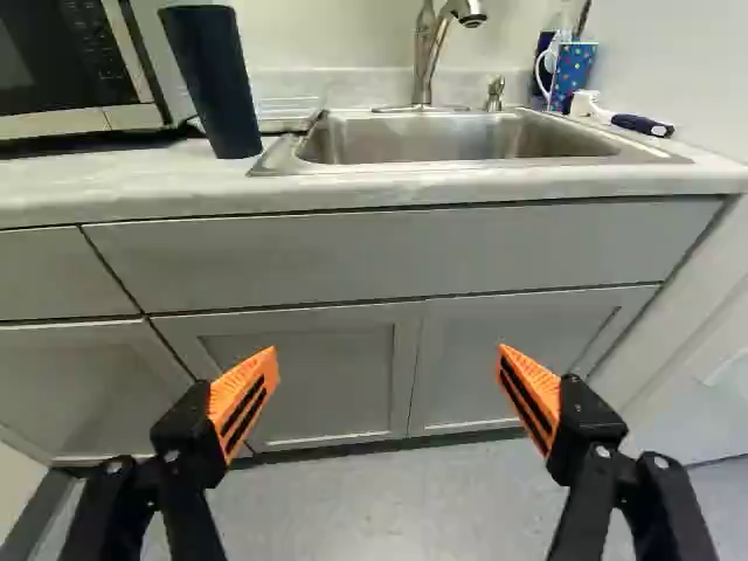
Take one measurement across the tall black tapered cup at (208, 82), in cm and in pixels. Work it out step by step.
Actual size ≈ 7.8 cm
Endpoints: (186, 87), (247, 74)
Size in pixels = √((247 − 186)² + (87 − 74)²) = 62 px
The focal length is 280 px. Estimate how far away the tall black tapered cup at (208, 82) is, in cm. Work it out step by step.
Distance from the camera = focal length × actual size / size in pixels = 280 × 7.8 / 62 = 35.2 cm
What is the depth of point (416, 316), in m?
0.472
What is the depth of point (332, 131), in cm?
69.0
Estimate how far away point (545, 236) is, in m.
0.401
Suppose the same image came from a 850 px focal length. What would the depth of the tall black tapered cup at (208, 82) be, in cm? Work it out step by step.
Distance from the camera = focal length × actual size / size in pixels = 850 × 7.8 / 62 = 106.9 cm
